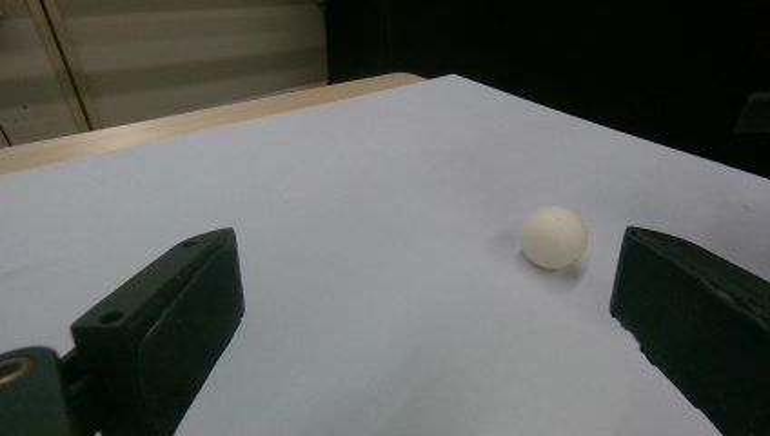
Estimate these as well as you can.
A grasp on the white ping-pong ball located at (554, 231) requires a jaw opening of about 37 mm.
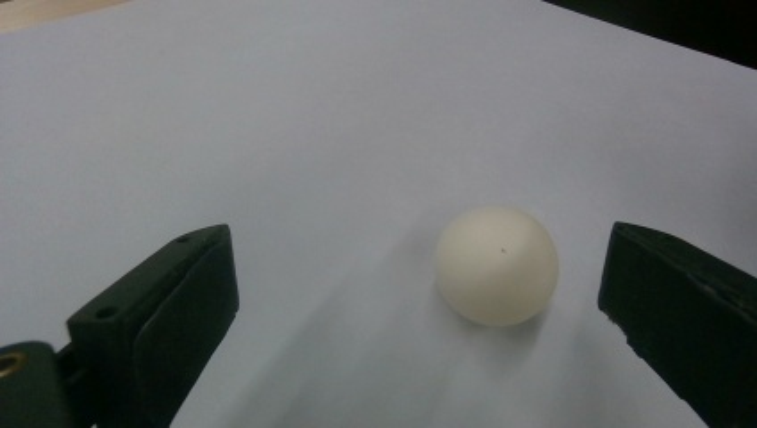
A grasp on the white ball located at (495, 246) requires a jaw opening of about 37 mm.
